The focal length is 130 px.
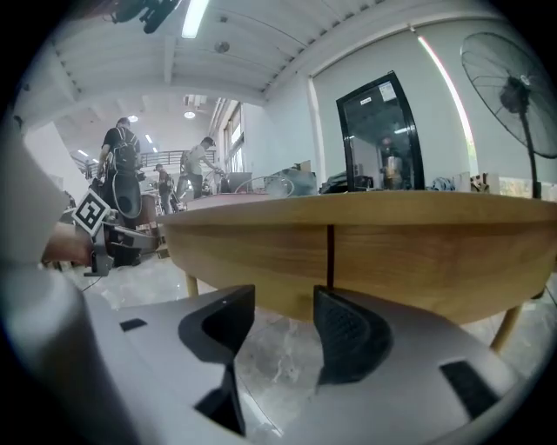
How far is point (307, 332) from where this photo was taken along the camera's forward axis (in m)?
0.38

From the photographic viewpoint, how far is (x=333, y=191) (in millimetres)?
1175

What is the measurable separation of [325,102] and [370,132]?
1.68 metres

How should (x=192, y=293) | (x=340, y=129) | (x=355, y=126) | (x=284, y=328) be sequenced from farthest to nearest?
(x=340, y=129) > (x=355, y=126) > (x=284, y=328) > (x=192, y=293)

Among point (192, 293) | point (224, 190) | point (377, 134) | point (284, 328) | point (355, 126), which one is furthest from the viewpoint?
point (224, 190)

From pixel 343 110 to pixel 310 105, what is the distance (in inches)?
59.32

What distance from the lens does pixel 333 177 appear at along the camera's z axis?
1295 mm

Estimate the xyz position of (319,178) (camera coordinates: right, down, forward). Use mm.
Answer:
(496, -592, 1740)

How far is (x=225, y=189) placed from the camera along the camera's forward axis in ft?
7.57

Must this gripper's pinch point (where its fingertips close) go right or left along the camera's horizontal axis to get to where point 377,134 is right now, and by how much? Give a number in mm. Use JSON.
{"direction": "right", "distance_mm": 457}

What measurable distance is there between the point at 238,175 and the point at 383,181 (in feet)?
8.37

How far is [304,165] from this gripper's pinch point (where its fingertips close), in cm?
194.8

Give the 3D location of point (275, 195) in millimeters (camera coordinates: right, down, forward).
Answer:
(-111, -314, 1617)

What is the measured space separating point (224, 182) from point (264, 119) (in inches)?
68.40

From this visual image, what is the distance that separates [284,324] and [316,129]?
219.2cm

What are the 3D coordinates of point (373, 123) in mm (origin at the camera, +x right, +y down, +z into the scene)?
(441, -480, 478)

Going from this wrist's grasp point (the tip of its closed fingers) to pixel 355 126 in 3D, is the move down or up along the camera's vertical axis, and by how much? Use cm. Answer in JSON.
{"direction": "up", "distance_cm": 56.2}

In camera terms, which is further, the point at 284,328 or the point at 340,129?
the point at 340,129

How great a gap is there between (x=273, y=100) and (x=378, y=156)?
9.228ft

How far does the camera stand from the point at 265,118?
2.48 metres

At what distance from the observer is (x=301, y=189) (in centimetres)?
154.8

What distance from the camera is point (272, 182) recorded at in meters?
1.61

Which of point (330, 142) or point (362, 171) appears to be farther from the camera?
point (330, 142)

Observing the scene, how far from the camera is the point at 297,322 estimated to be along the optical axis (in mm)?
433

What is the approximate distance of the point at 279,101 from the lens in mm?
2007

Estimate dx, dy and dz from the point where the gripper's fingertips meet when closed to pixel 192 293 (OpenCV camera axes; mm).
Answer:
(-286, 179, 228)

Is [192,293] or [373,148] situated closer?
[192,293]
